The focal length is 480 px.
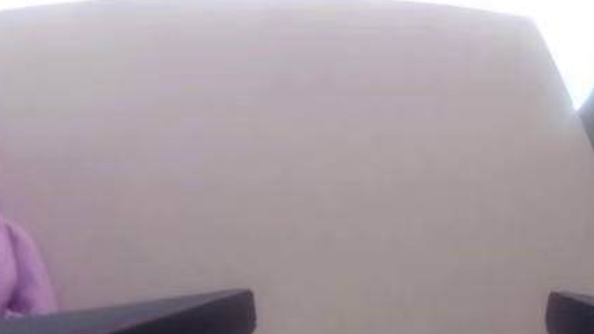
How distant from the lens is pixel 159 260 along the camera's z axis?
0.34m

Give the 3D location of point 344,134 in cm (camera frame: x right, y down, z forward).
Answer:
(4.0, -2.8, 40.4)

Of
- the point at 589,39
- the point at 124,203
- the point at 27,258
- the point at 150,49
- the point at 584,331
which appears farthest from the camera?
the point at 589,39

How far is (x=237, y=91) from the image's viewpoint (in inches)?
17.15

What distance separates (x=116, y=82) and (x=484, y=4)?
1.989ft

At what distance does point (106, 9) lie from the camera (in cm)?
52.6

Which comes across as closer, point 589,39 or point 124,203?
point 124,203

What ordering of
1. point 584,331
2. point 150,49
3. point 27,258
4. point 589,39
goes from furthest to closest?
1. point 589,39
2. point 150,49
3. point 27,258
4. point 584,331

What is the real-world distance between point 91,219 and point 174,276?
9.0 cm

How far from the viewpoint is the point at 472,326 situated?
300 millimetres

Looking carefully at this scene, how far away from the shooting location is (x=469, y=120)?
41.5 cm

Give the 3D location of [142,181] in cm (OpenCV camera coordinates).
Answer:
(-12.7, 1.1, 37.7)

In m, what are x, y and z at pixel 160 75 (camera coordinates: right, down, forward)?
(-0.136, -0.088, 0.451)

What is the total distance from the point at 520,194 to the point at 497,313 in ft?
0.37

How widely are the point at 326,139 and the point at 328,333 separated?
0.540 feet

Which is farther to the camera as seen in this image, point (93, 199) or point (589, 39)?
point (589, 39)

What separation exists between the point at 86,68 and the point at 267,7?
20.9cm

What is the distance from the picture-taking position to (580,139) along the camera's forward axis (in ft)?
1.31

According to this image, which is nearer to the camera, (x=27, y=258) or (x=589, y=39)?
(x=27, y=258)

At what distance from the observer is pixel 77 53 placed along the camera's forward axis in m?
0.48

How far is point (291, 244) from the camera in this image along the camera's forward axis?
1.124 feet

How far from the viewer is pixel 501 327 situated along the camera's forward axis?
0.30 meters

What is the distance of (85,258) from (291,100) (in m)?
0.22
